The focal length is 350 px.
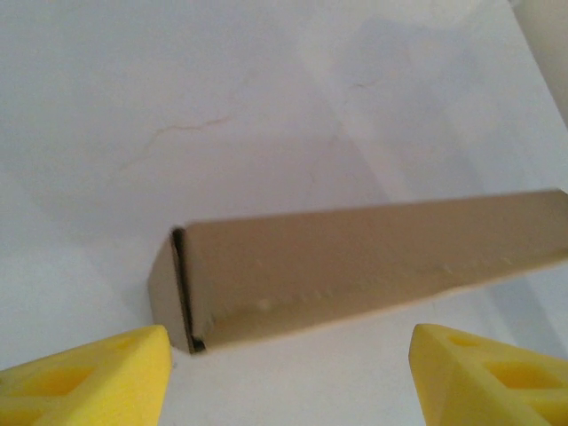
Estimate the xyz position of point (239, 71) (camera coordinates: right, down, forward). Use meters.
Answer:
(-0.049, -0.152, 0.375)

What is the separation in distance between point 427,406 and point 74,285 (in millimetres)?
256

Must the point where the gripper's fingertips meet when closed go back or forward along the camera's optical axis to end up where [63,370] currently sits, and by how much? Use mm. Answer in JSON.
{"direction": "back", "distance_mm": 22}

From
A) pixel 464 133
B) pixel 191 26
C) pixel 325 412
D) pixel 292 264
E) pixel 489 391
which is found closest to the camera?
pixel 489 391

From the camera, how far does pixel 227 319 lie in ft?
0.390

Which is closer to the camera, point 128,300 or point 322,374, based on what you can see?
point 128,300

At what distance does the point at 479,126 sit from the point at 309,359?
1.411 feet

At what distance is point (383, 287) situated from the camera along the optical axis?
150mm

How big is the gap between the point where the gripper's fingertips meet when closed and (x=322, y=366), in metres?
0.241

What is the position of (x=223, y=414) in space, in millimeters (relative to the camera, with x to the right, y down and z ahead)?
(-47, 155, 266)

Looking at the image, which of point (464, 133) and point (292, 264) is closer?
point (292, 264)

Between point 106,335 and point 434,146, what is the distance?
1.409 feet

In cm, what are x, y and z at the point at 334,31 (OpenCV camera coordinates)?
(6.5, -23.8, 45.6)

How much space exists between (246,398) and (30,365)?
0.779ft

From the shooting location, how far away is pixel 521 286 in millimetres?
444

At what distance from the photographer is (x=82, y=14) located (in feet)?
1.066

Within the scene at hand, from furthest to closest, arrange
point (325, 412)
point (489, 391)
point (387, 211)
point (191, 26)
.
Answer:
point (191, 26) > point (325, 412) > point (387, 211) > point (489, 391)

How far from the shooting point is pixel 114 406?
0.217 ft

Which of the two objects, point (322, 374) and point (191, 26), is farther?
point (191, 26)

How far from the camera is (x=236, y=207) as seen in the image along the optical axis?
0.325 meters

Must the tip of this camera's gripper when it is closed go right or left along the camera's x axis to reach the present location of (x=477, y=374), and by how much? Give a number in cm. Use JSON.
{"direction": "right", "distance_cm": 3.4}

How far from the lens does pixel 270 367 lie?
0.291 meters

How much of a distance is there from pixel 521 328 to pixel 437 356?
1.439 ft

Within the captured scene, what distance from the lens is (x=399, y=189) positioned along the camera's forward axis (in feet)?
1.357

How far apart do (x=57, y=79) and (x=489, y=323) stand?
0.508 m

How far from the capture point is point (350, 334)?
1.081 ft

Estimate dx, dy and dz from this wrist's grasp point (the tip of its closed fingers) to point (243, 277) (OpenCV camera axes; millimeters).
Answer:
(-17, -11, 35)
